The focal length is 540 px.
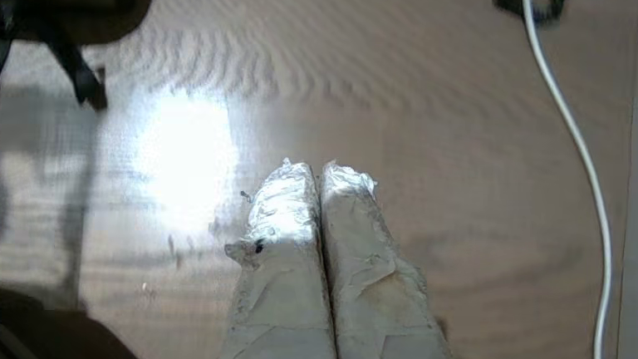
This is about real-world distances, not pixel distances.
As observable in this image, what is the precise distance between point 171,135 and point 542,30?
16.79 inches

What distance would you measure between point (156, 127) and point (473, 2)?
1.239ft

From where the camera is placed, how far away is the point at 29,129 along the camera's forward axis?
57.1cm

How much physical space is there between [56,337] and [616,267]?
62.6cm

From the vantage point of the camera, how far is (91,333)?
562mm

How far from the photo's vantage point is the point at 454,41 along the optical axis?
24.43 inches

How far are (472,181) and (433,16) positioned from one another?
18.8 centimetres

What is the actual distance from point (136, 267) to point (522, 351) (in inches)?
17.16

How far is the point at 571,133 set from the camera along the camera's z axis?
62.4 centimetres

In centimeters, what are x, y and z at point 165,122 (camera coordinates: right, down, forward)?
(-17.0, -6.2, 58.6)

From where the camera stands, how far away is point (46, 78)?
57.6cm

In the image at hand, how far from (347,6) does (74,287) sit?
0.433 meters

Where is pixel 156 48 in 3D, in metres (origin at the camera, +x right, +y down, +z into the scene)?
(-0.181, -0.144, 0.591)

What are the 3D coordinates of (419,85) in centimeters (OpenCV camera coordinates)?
(10.8, -10.3, 61.3)

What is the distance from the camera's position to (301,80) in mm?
603

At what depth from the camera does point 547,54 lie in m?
0.627

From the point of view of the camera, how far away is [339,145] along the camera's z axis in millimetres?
600

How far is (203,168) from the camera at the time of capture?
0.586m
